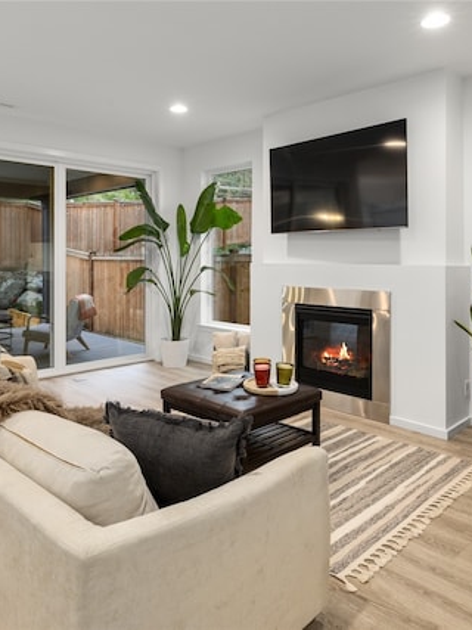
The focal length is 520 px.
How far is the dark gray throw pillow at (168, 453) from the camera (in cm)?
139.9
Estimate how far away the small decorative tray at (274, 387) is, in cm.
290.6
